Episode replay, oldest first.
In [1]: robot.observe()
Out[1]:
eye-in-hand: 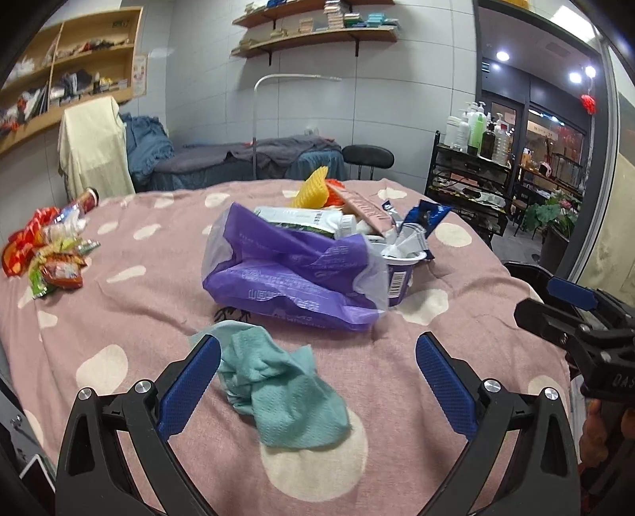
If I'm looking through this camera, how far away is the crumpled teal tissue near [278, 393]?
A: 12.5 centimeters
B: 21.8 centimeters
A
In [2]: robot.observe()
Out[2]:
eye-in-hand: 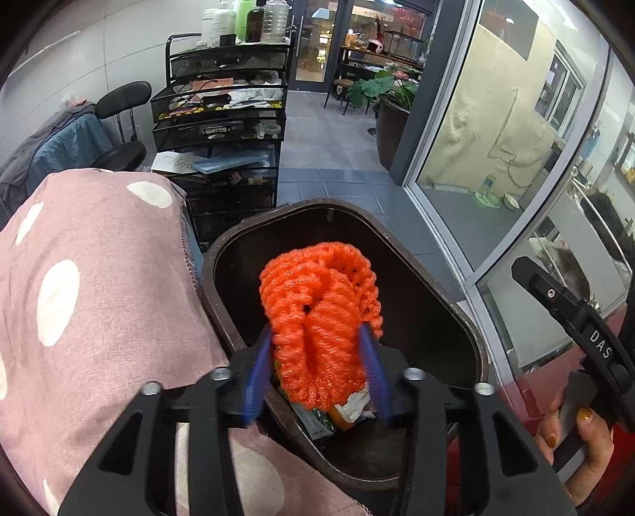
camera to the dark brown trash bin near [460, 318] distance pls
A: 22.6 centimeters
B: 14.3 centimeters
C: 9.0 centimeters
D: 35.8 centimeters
A
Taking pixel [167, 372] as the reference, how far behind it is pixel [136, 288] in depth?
2.2 centimeters
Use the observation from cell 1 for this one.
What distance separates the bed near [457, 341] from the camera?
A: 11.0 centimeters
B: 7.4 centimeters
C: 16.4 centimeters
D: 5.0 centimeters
C
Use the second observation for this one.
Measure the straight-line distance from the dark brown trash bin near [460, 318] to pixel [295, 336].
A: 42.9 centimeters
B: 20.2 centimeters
B
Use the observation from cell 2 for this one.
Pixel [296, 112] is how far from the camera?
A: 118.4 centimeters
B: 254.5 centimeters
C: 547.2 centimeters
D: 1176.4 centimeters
B
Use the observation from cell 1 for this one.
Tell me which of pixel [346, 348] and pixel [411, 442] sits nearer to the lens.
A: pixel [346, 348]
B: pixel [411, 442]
B
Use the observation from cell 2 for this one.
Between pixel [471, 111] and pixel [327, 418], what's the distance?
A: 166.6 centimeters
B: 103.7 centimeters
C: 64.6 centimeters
A
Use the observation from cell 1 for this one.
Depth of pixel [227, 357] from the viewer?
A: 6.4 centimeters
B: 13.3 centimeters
B
